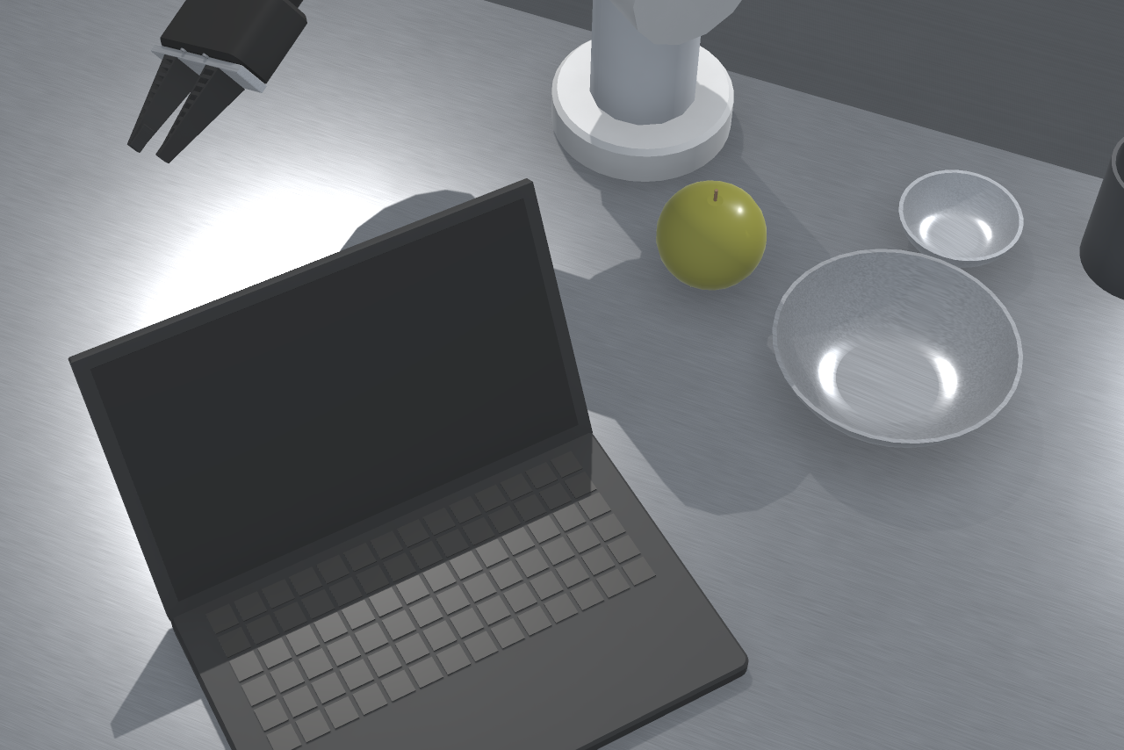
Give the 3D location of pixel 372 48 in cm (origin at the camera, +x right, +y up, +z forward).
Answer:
(-15.4, 26.5, 149.6)

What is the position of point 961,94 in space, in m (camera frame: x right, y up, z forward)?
(0.402, 0.282, 1.851)

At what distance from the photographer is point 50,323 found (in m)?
1.315

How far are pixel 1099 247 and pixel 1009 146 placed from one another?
1.868 feet

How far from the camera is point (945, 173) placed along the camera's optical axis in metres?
1.379

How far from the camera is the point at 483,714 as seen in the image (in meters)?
1.117

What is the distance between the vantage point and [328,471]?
116.8 centimetres

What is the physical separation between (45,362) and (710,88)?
539 millimetres

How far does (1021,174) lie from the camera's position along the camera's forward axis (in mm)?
1419

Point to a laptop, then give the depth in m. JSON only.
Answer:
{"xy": [399, 504], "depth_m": 1.200}

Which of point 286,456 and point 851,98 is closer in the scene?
point 286,456

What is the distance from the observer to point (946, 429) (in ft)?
4.099

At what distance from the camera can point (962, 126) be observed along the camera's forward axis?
6.171 feet

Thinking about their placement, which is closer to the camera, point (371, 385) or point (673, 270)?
point (371, 385)

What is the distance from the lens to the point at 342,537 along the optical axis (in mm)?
1190

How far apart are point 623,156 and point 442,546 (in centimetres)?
35.9

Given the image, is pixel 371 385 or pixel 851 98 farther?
pixel 851 98

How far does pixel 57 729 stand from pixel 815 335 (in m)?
0.572
